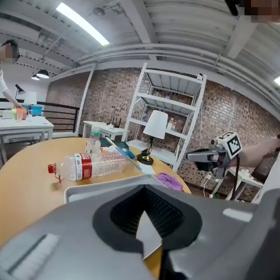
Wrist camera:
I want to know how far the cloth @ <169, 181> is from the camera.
Roughly 17.0 inches.
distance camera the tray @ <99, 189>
Roughly 10.9 inches from the viewpoint.
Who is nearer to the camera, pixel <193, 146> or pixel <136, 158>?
Pixel <136, 158> is nearer the lens.
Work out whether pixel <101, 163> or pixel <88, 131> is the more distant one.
Pixel <88, 131>, I'd say.
